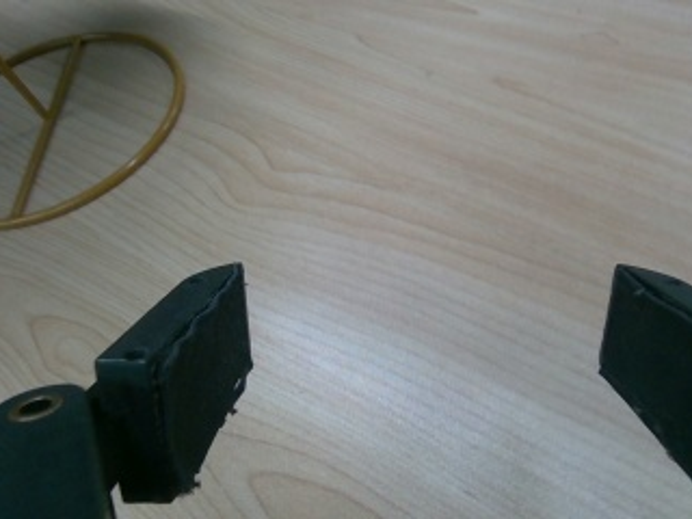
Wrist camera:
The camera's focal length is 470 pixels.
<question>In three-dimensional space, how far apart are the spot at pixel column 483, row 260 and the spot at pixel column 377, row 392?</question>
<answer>It comes to 7.3 cm.</answer>
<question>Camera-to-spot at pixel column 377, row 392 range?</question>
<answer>It's roughly 18.3 cm from the lens.</answer>
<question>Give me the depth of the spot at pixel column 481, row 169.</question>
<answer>Close to 22.7 cm.</answer>
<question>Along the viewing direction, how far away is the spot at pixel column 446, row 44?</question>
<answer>Depth: 27.9 cm.</answer>
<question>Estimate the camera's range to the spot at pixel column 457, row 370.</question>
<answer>18.2 cm from the camera.</answer>
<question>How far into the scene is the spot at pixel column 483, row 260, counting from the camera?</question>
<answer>That's 20.3 cm.</answer>
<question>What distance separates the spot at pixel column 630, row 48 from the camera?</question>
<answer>About 25.4 cm from the camera.</answer>
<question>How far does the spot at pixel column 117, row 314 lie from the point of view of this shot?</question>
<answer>Estimated at 22.3 cm.</answer>
